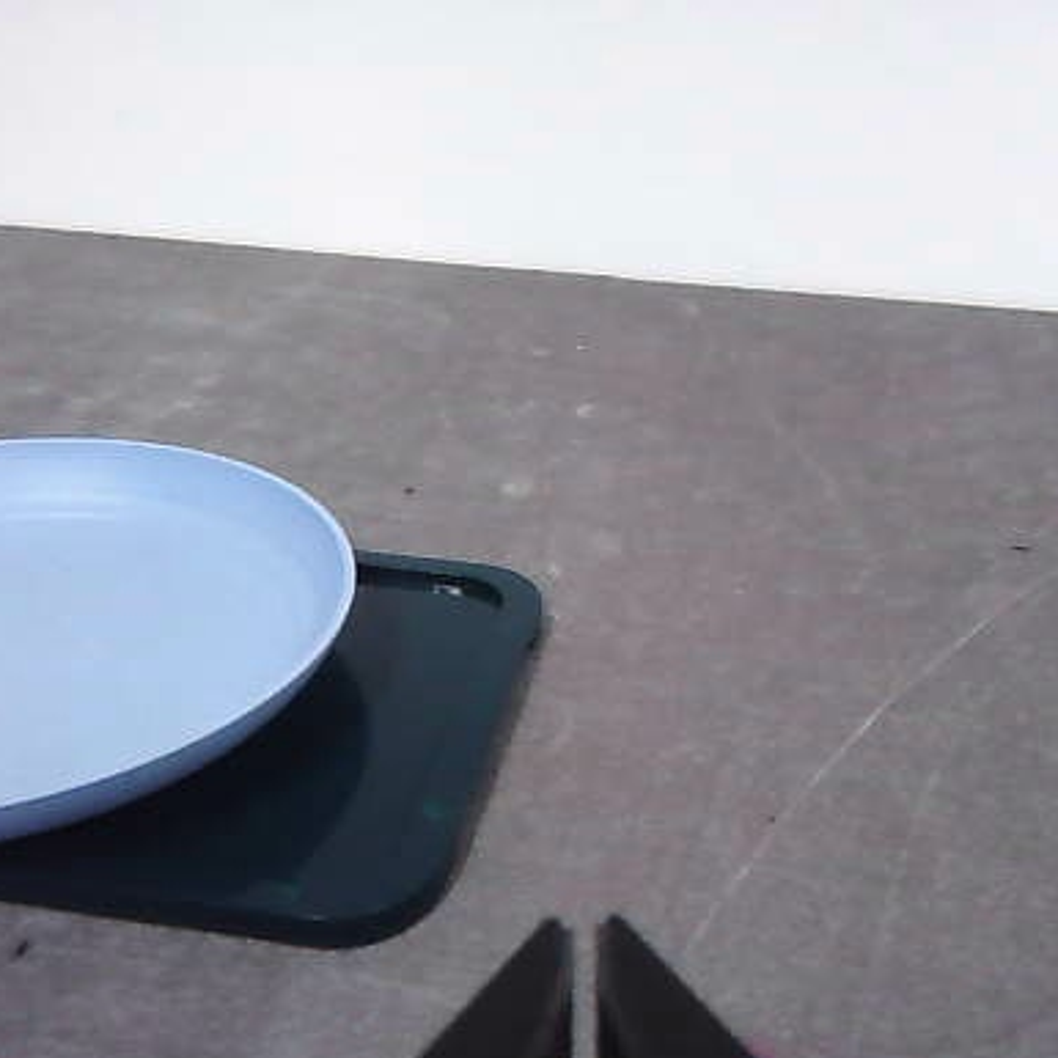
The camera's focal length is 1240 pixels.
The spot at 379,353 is 0.0cm above the tabletop.
